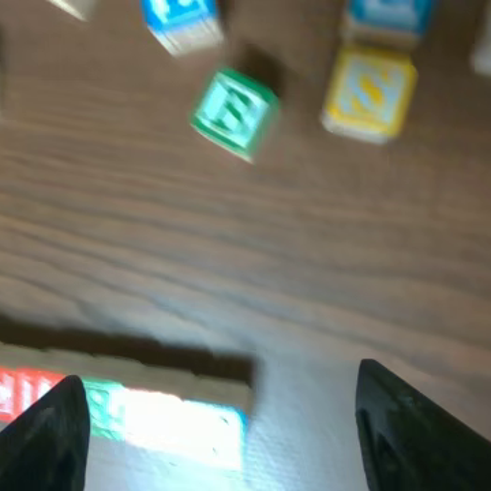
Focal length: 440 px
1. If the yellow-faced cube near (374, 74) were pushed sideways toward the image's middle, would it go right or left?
left
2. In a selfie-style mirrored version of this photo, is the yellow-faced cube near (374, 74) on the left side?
yes
